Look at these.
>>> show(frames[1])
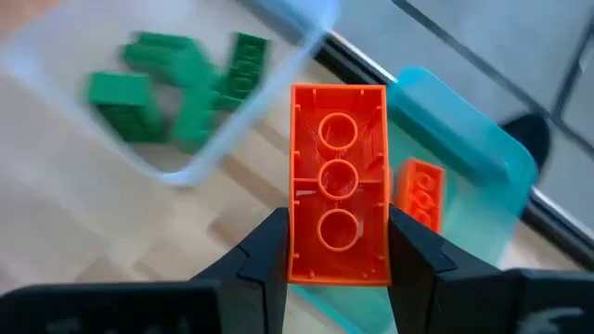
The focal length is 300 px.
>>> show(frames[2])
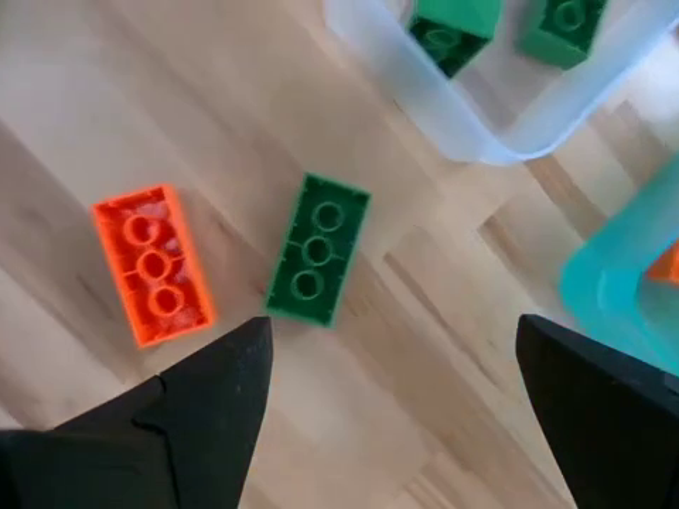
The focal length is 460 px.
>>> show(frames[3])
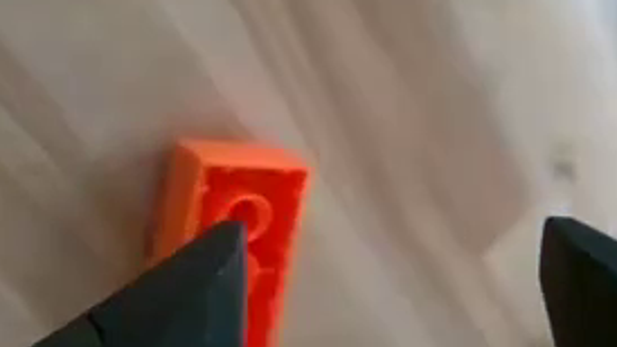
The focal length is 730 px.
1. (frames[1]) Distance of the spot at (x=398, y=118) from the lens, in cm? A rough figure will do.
28
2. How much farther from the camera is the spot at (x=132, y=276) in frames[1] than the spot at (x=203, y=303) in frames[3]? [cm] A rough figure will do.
12
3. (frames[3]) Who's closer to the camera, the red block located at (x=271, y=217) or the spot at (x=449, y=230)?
red block located at (x=271, y=217)
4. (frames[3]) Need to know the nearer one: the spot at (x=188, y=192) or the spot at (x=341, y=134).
spot at (x=188, y=192)
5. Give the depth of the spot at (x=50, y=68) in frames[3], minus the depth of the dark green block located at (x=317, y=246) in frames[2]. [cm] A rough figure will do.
-3
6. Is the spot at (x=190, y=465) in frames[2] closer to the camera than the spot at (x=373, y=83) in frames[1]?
yes
